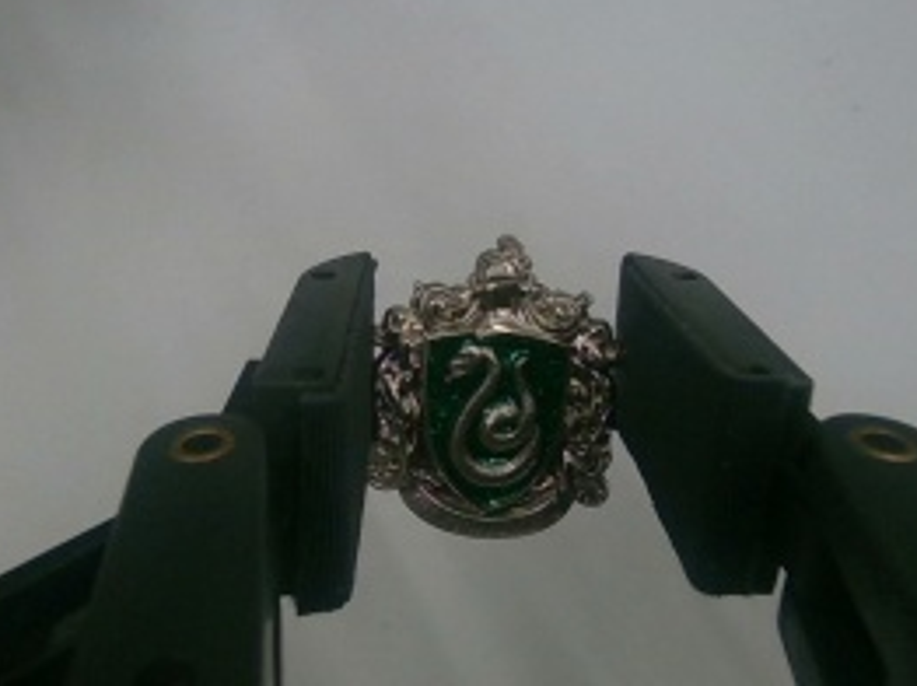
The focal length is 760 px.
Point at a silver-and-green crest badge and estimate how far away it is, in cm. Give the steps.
Pixel: (491, 453)
Edge pixels: (488, 534), (499, 244)
Span in pixels = sqrt((499 - 488)**2 + (534 - 244)**2) = 290 px
Actual span ~ 3.3 cm
Depth = focal length * actual span / span in pixels = 760 * 3.3 / 290 = 8.6 cm
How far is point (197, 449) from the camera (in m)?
0.067
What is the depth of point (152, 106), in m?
0.215
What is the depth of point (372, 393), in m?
0.086
